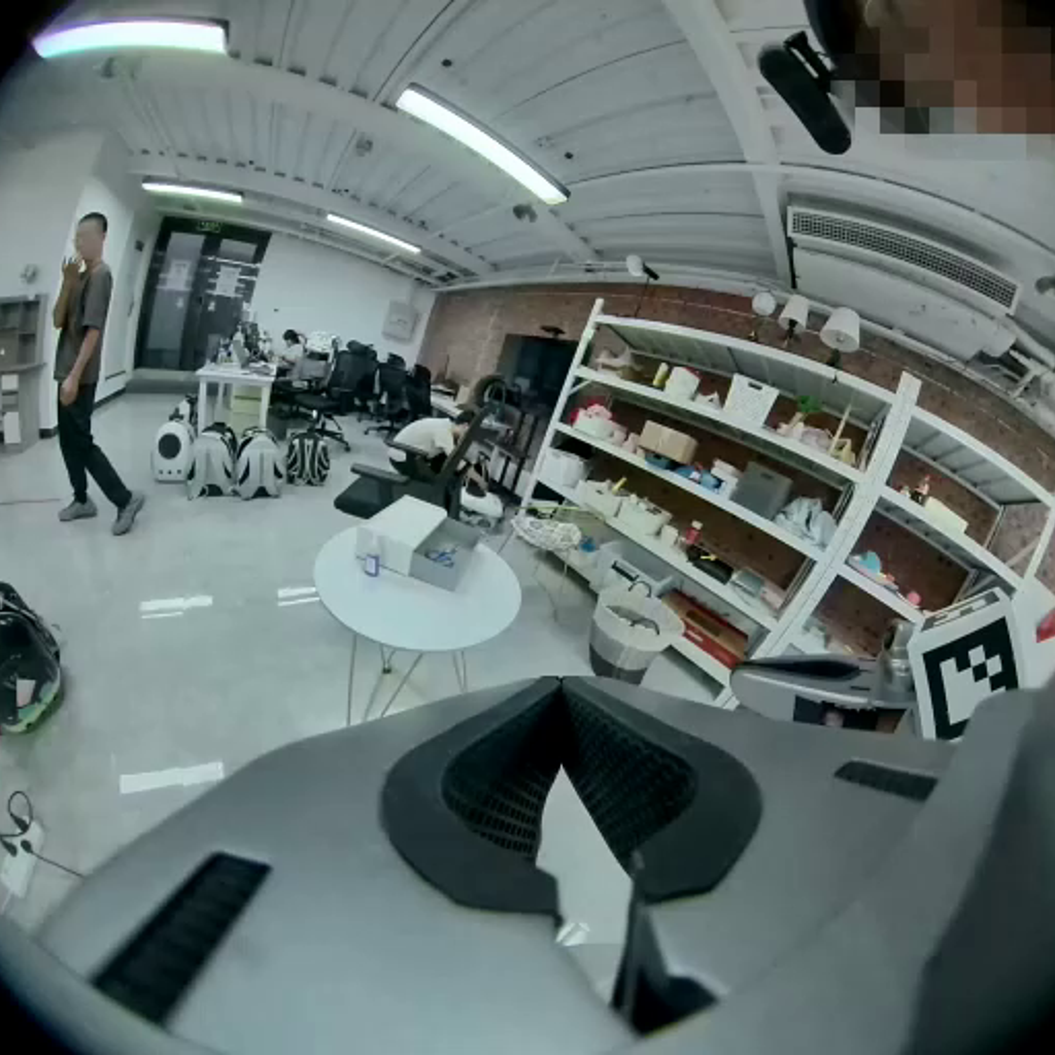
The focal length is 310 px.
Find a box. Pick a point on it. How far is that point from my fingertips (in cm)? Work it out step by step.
Where the fingertips would meet: pixel (574, 669), depth ≈ 11.0 cm
Box: pixel (662, 441), depth ≈ 169.3 cm
Forward = object depth − fingertip depth = 169.3 − 11.0 = 158.3 cm
Right of the fingertips ≈ 61.5 cm
Down from the fingertips ≈ -53.7 cm
Total distance = √(forward² + right² + down²) = √(158.3² + 61.5² + (-53.7)²) = 178.1 cm
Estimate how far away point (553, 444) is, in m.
2.39
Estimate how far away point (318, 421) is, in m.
2.80
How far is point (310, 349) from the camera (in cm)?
295.6
